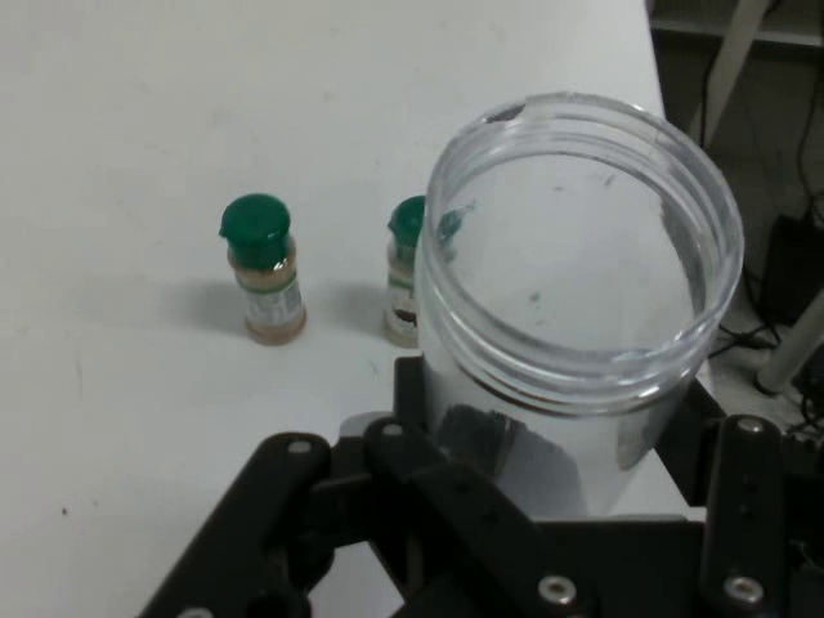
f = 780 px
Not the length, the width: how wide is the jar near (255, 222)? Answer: Probably around 3 cm.
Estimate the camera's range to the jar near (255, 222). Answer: Maybe 41 cm.
